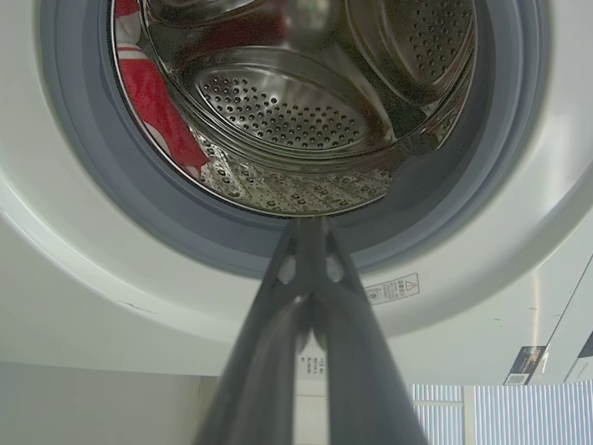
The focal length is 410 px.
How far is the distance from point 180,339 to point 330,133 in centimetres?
44.8

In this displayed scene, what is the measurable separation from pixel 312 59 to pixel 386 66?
4.67 inches

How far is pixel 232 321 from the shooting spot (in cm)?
43.2

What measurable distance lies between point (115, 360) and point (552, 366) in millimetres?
465

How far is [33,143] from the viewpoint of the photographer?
336 millimetres

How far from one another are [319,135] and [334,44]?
16.2 cm

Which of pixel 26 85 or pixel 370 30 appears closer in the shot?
pixel 26 85

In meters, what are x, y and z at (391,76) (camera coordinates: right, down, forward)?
(0.150, -0.233, 0.645)

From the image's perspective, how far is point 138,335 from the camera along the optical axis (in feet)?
1.431

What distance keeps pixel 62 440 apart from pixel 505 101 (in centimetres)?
95.4

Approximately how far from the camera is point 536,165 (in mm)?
303

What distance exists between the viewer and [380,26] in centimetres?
59.8

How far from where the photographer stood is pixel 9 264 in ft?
1.285

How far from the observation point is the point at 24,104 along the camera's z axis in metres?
0.317

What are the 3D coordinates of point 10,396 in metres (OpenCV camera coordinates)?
(-0.462, 0.282, 0.690)

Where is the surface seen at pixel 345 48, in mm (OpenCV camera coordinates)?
(76, -271, 630)

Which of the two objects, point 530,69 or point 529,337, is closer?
point 530,69

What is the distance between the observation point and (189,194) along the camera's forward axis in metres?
0.415

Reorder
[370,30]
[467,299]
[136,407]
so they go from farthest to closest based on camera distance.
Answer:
[136,407], [370,30], [467,299]

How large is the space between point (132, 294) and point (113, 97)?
0.186 meters

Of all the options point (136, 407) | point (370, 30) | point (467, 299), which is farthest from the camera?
point (136, 407)

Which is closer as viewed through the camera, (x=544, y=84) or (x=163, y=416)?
(x=544, y=84)

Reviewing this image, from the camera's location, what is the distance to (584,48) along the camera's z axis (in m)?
0.251
